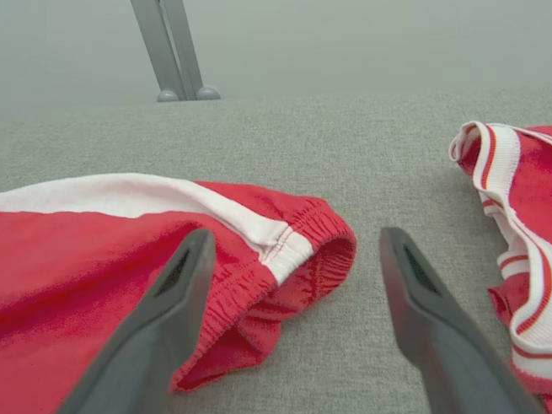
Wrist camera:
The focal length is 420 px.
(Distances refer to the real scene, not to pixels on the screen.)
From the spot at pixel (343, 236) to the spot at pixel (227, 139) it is 18.3 centimeters.
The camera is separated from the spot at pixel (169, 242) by 17.7 centimeters.
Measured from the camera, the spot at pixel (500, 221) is 21.0 centimeters away.
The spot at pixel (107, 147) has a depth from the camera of 33.6 centimeters.
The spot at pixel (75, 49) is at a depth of 67.4 centimeters.
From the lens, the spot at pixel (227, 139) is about 32.7 centimeters away.
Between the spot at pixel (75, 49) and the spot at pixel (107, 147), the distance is 44.2 centimeters.
